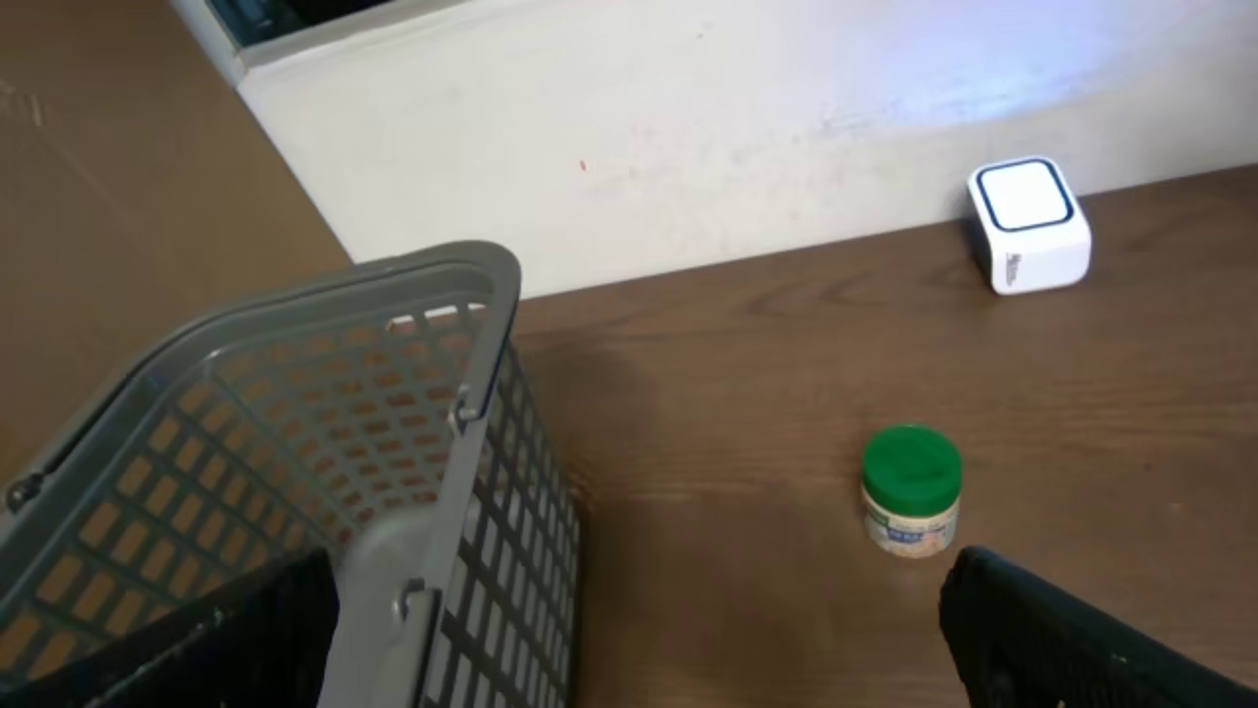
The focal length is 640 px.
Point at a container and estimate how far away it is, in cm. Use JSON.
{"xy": [911, 480], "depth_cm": 43.6}
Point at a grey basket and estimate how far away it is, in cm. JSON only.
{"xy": [325, 421], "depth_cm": 53.0}
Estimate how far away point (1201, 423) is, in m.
0.49
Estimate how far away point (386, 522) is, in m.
0.61
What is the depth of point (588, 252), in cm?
81.6
